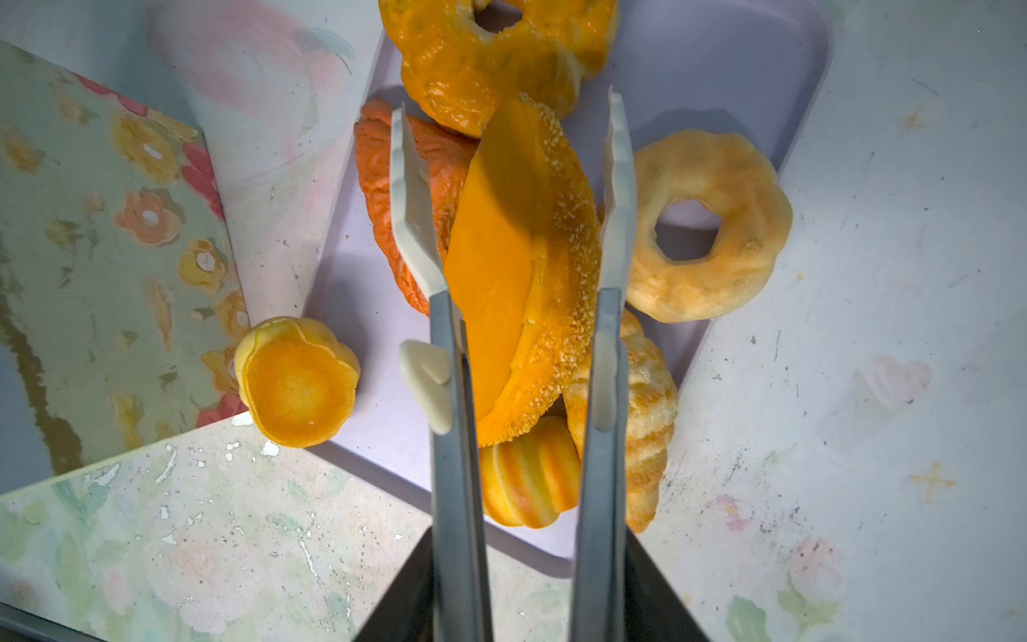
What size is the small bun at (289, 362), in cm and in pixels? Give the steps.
Physical span: about 9.0 cm
Edges: (264, 321), (333, 436)
Span in the image = sqrt((333 - 264)^2 + (436 - 321)^2) = 134 px
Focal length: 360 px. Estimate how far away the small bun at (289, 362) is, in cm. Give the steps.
Distance = focal length * physical span / span in the image = 360 * 9.0 / 134 = 24.2 cm
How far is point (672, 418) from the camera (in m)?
0.21
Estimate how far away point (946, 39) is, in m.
0.21
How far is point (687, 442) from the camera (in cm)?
25.4
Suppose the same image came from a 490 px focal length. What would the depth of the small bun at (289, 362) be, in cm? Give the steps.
Distance = focal length * physical span / span in the image = 490 * 9.0 / 134 = 32.9 cm
